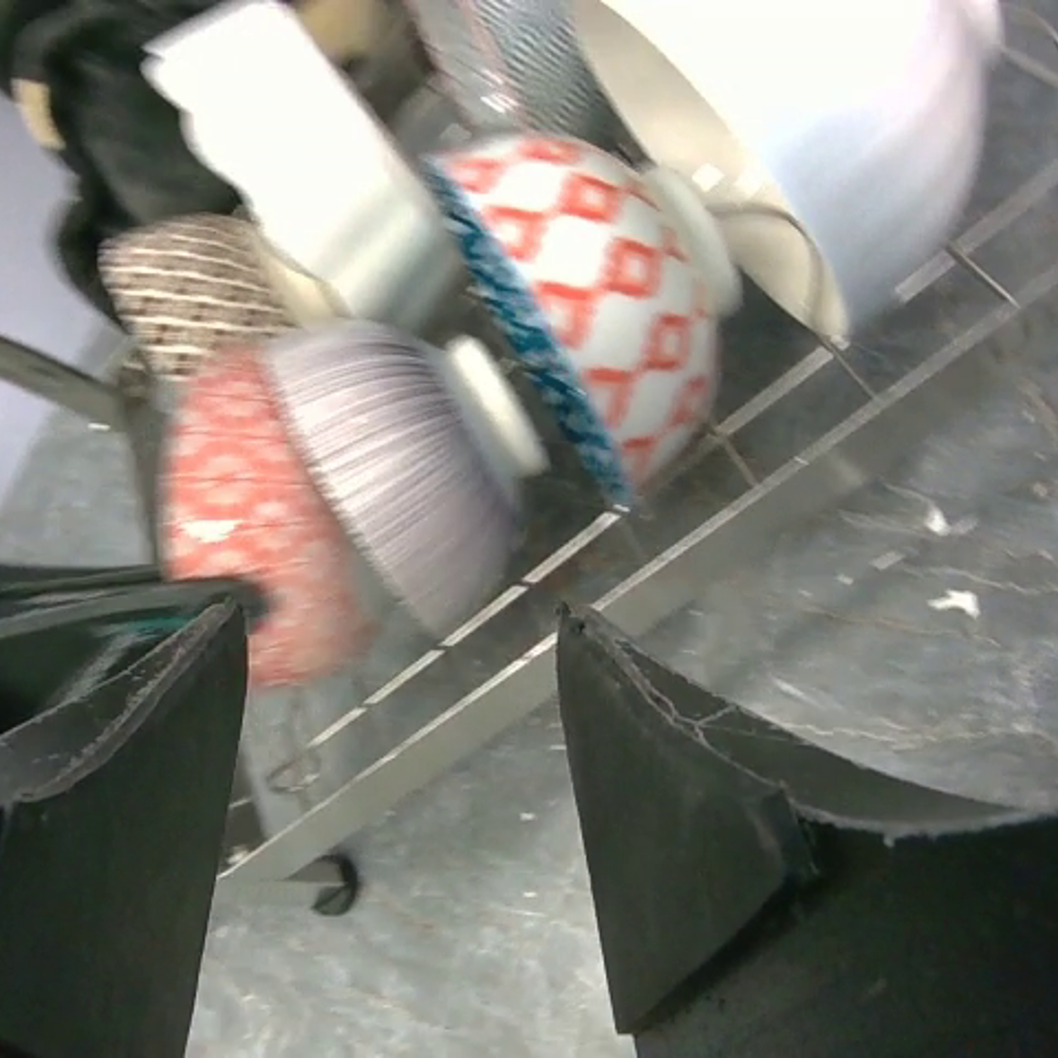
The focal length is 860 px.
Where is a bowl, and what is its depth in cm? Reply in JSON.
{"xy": [602, 274], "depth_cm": 21.8}
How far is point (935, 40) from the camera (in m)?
0.191
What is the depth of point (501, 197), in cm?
22.2
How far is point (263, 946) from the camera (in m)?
0.363
